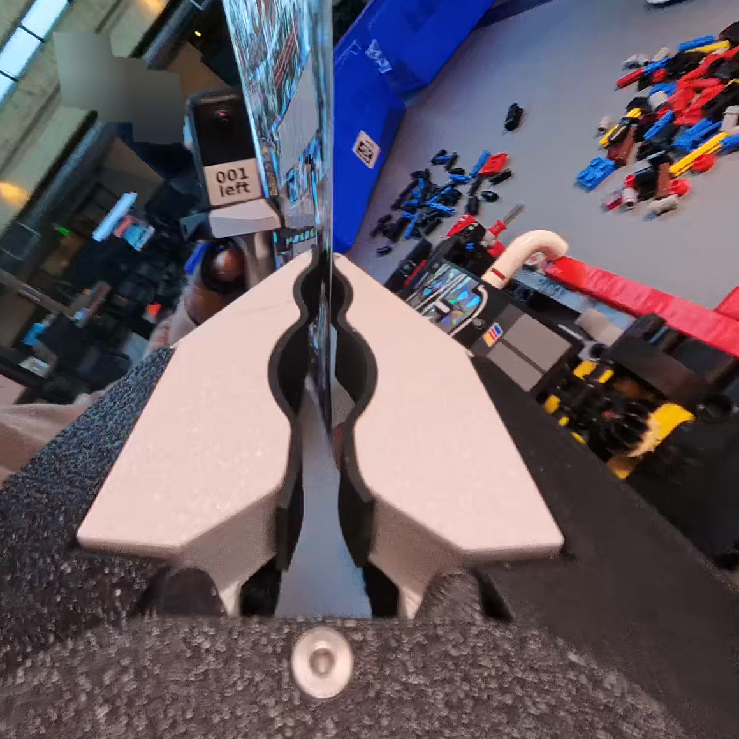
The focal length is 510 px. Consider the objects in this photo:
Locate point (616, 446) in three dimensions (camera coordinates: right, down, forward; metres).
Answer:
(0.055, 0.016, 0.125)

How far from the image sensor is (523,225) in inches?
11.74

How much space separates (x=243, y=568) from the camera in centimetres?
7.5

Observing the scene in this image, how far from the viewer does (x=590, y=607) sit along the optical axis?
0.211ft

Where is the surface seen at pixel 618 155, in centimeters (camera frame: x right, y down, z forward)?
(12.3, -10.9, 25.7)

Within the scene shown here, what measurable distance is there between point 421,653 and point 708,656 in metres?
0.031

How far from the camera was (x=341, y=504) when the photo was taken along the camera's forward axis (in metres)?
0.084

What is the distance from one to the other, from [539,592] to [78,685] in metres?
0.049

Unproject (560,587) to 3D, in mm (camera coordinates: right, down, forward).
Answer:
(21, 24, 66)

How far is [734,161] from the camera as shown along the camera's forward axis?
211 millimetres

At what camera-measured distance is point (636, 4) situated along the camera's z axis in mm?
334

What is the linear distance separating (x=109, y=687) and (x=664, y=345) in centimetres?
13.8

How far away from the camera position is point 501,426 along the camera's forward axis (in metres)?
0.084

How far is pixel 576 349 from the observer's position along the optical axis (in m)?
0.142

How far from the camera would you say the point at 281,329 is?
9.9cm
